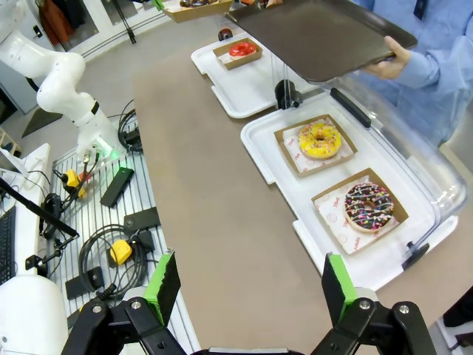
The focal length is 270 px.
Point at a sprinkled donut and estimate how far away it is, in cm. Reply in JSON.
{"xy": [368, 201], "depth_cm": 43.7}
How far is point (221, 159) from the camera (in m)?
0.62
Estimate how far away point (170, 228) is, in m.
0.55
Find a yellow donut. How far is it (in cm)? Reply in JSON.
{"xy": [319, 138], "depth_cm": 55.7}
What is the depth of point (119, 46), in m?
3.34
